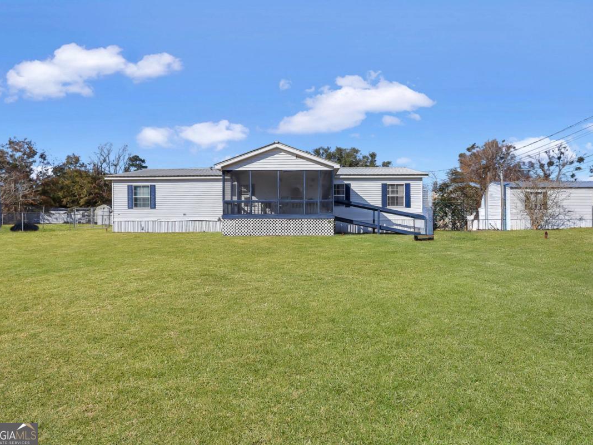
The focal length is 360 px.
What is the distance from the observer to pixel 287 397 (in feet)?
10.1

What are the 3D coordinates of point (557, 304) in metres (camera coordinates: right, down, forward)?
(4.06, 1.28, 5.55)

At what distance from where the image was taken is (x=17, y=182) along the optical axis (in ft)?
130

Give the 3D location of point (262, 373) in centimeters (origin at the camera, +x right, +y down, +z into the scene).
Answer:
(-32, 145, 349)

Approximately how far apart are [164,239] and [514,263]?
40.4 ft

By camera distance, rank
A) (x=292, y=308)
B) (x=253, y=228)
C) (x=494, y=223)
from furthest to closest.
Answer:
(x=494, y=223), (x=253, y=228), (x=292, y=308)

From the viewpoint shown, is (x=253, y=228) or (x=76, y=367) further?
(x=253, y=228)

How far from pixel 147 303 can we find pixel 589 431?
544cm

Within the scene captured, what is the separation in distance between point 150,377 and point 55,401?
74 cm

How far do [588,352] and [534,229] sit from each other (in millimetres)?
20524

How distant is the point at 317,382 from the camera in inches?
130

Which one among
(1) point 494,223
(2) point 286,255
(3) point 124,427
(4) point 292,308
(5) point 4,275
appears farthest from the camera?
(1) point 494,223

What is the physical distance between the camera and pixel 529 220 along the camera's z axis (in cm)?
2198

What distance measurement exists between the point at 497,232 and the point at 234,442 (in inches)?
699

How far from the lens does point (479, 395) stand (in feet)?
10.1

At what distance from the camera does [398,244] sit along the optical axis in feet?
40.9

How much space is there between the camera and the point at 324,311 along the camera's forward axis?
205 inches

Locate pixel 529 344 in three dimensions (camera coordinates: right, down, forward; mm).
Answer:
(2674, 1397, 4089)

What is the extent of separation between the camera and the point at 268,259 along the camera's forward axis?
384 inches

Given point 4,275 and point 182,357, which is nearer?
point 182,357

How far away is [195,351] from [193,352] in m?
0.02

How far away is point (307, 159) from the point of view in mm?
17087

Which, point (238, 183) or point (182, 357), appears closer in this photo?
point (182, 357)
